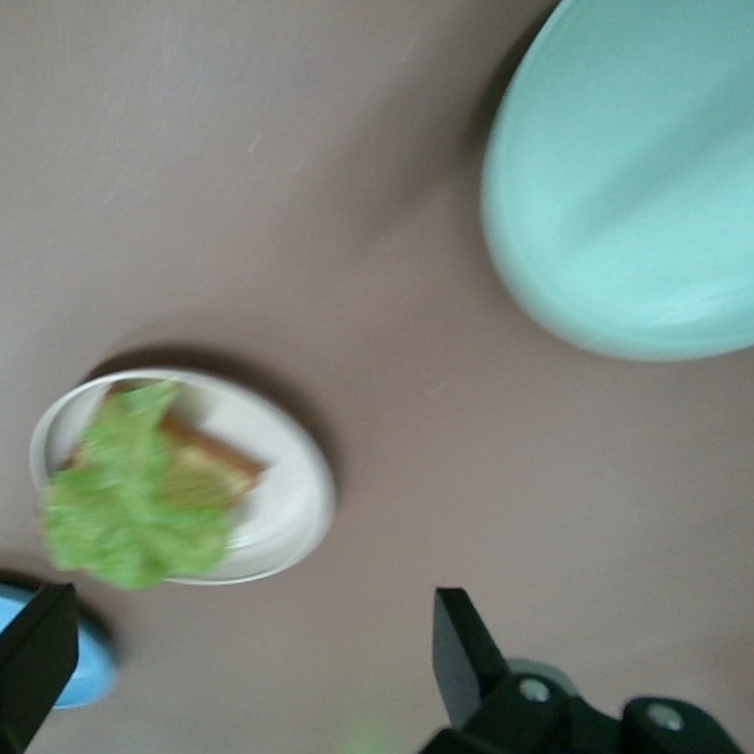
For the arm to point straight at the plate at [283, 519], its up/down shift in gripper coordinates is 0.07 metres down.
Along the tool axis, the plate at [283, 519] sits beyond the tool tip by 0.26 metres.
